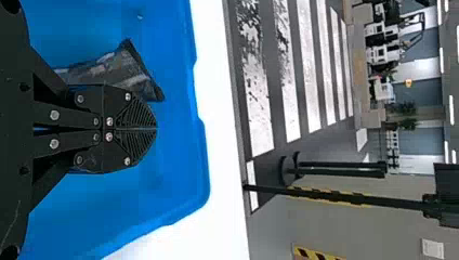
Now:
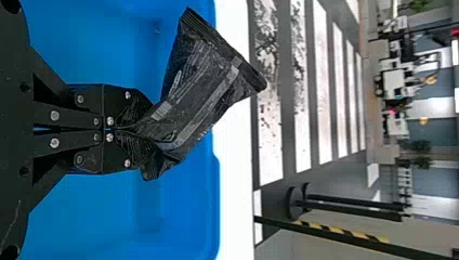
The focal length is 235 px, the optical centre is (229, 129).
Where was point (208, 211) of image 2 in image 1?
[198, 164]
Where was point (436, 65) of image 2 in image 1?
[420, 26]
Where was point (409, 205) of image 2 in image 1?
[397, 165]
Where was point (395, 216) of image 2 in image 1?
[380, 173]
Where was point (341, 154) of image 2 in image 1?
[330, 122]
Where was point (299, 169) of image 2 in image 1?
[289, 139]
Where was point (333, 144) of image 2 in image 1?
[322, 113]
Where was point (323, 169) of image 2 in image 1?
[313, 137]
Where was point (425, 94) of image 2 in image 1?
[411, 57]
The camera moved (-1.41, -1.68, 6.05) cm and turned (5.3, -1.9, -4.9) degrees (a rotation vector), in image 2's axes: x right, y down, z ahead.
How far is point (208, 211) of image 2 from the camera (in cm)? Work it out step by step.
In image 1: (198, 164)
Lens distortion: small
With the camera's turn undone = (198, 164) rotated by (-5.3, 1.9, 4.9) degrees = (202, 184)
Disparity in y = 184 − 211 = -27 px
Pixels from centre = 184 − 129 = 55 px
Depth = (focal length × move down − pixels from centre × move ahead) ÷ disparity = (235 × (-1.68) − 55 × 6.05) ÷ (-27) = (-394.8 − 332.75) ÷ (-27) = -727.55 ÷ (-27) = 26.9 cm
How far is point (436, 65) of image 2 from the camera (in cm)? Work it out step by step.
In image 1: (420, 26)
Lens distortion: small
With the camera's turn undone = (420, 26) rotated by (-5.3, 1.9, 4.9) degrees = (434, 65)
Disparity in x = 434 − 436 = -2 px, too small to triangulate
Estimated depth ≈ 1005.0 cm
